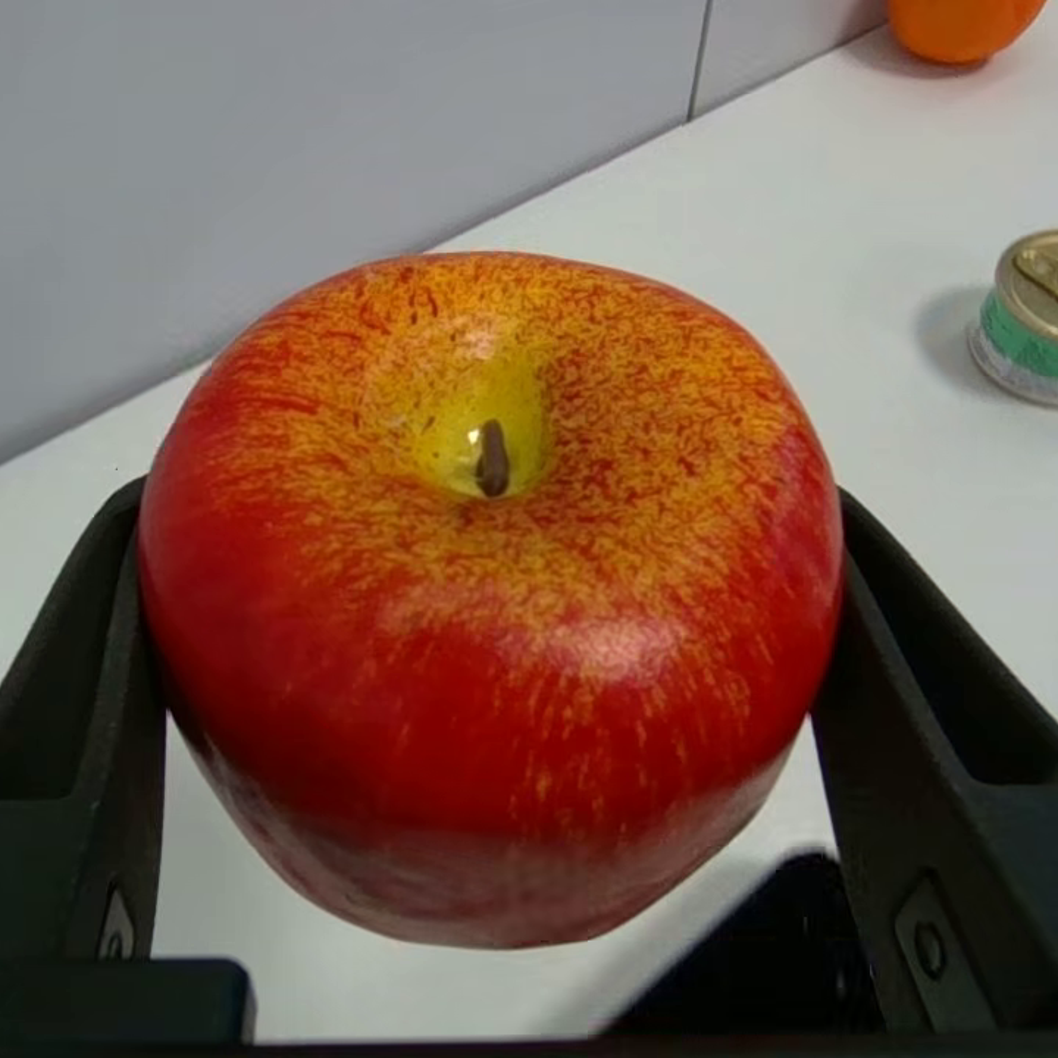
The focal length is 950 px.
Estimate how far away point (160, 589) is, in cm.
8.9
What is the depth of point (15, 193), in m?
0.339
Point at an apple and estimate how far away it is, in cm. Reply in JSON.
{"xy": [488, 588], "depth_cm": 7.7}
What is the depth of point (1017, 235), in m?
0.434
